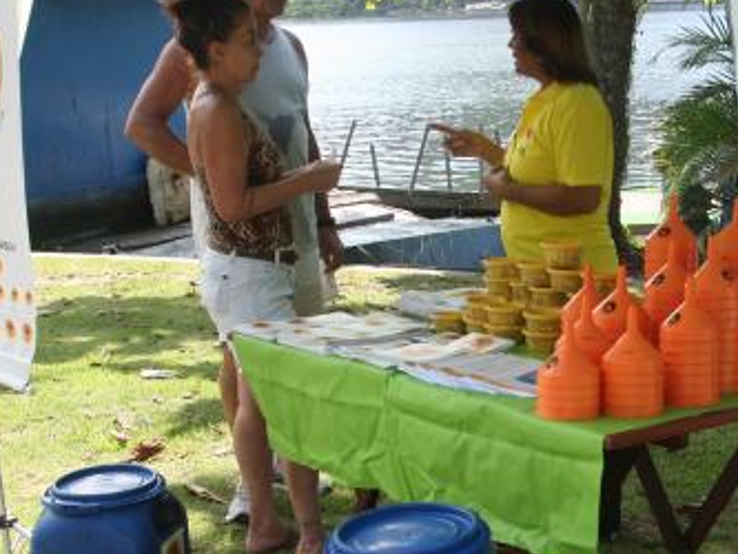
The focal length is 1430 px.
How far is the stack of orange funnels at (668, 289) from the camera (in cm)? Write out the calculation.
Edge pixels: (686, 269), (646, 310)
Physical size ≈ 16.0 cm
Apparent size = sqrt((686 - 646)^2 + (310 - 269)^2) = 57 px
Depth = focal length * physical size / apparent size = 1430 * 16.0 / 57 = 401.4 cm
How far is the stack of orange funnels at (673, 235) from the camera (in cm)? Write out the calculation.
Edge pixels: (677, 193), (647, 277)
Physical size ≈ 26.3 cm
Apparent size = sqrt((677 - 647)^2 + (277 - 193)^2) = 89 px
Depth = focal length * physical size / apparent size = 1430 * 26.3 / 89 = 422.6 cm
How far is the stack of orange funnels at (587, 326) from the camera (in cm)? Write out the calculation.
Edge pixels: (593, 292), (593, 361)
Physical size ≈ 17.5 cm
Apparent size = 361 - 292 = 69 px
Depth = focal length * physical size / apparent size = 1430 * 17.5 / 69 = 362.7 cm
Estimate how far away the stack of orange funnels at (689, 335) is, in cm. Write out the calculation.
Edge pixels: (690, 278), (693, 408)
Physical size ≈ 33.4 cm
Apparent size = sqrt((693 - 690)^2 + (408 - 278)^2) = 130 px
Depth = focal length * physical size / apparent size = 1430 * 33.4 / 130 = 367.4 cm
